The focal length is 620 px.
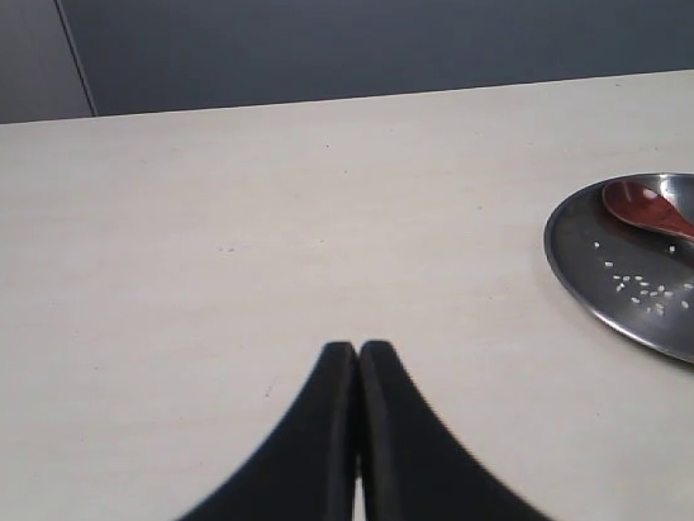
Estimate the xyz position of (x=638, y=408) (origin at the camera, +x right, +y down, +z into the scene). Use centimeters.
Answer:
(15.3, 7.7, 33.5)

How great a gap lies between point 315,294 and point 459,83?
22.95 inches

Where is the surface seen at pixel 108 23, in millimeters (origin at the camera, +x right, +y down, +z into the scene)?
(-313, -310, 808)

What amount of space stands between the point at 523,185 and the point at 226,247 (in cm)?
24.9

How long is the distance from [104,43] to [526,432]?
0.750 metres

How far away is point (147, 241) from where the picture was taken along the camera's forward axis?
1.577 ft

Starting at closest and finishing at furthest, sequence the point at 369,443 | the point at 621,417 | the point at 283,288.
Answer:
the point at 369,443, the point at 621,417, the point at 283,288

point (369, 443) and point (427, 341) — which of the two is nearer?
point (369, 443)

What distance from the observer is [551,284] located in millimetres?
418

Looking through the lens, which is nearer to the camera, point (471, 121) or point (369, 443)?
point (369, 443)

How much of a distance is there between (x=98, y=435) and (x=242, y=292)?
0.416 ft

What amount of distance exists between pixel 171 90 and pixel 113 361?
0.584 metres

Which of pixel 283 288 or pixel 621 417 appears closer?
pixel 621 417

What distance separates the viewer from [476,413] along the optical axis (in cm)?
33.7

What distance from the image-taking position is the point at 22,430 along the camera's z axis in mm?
347

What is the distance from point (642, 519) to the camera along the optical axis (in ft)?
0.943

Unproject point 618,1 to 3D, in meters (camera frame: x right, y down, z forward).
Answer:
(0.375, -0.357, 0.848)

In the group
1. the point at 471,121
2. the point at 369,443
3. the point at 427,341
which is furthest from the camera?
the point at 471,121

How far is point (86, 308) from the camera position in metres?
0.423

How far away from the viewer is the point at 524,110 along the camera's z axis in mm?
635

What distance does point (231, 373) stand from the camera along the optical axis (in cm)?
36.9

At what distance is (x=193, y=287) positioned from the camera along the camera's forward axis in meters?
0.434

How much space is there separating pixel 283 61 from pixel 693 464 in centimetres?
71.0
